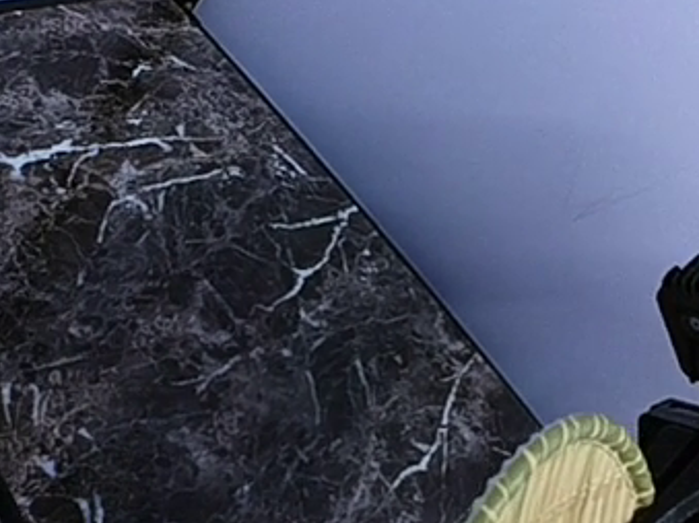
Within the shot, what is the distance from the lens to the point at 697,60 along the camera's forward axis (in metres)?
0.534

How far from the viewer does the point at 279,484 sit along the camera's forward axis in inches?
16.59

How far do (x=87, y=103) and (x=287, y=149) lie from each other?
0.194m

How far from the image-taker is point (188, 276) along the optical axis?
1.559 ft

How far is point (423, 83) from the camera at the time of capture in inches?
26.12

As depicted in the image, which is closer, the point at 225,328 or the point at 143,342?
the point at 143,342

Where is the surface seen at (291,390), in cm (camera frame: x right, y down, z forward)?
(-3.9, 8.7, 47.4)

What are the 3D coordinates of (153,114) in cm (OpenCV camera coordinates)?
(-15.7, -12.1, 54.9)

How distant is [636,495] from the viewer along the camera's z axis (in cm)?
24.8

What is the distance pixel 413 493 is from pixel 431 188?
1.040 ft

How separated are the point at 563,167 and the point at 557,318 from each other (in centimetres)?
14.9

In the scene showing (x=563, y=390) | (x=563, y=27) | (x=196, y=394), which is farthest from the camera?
(x=563, y=390)

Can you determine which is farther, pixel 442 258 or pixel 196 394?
pixel 442 258

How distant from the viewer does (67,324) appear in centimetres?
39.1

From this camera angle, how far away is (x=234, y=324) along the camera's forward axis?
47.5cm

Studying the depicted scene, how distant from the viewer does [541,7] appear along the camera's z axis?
587 millimetres

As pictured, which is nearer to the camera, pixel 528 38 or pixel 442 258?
pixel 528 38

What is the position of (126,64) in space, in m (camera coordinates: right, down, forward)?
(-0.186, -0.168, 0.563)

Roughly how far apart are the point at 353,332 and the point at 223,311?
117 mm

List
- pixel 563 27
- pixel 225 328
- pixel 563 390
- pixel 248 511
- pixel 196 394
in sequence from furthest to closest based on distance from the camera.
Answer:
pixel 563 390, pixel 563 27, pixel 225 328, pixel 196 394, pixel 248 511

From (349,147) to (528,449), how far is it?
56.4 centimetres

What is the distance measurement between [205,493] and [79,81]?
0.331m

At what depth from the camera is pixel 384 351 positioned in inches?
22.04
